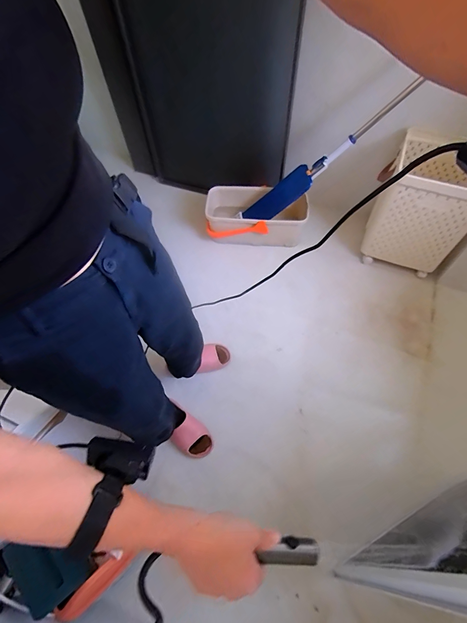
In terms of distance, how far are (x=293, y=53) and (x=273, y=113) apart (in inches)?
8.20

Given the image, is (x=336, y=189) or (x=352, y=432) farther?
(x=336, y=189)

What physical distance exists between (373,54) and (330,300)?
870mm

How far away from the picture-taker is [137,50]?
4.422ft

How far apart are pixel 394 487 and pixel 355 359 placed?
47.1 cm

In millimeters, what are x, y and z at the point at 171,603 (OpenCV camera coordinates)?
(-168, 792, 849)

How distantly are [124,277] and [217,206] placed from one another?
127.7 cm

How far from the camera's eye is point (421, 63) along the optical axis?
0.180m

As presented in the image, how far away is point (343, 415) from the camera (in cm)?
114.4

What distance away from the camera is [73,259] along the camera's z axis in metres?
0.353

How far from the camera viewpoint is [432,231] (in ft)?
3.941

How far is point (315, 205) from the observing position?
1.498 meters

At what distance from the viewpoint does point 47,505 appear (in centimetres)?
26.7

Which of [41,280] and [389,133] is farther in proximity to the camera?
[389,133]

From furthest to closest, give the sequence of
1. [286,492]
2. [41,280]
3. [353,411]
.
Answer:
[353,411] > [286,492] > [41,280]

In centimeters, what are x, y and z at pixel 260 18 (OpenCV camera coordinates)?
(9.8, -103.9, 111.2)

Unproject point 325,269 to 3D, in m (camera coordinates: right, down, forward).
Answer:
(0.424, -0.194, 1.442)

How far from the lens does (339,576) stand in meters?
0.909

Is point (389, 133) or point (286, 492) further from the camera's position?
point (389, 133)

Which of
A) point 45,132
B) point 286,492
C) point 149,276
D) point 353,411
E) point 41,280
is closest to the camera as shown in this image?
point 45,132

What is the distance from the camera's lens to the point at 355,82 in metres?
1.091

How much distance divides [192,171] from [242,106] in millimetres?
397

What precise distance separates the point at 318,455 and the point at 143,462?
2.905ft
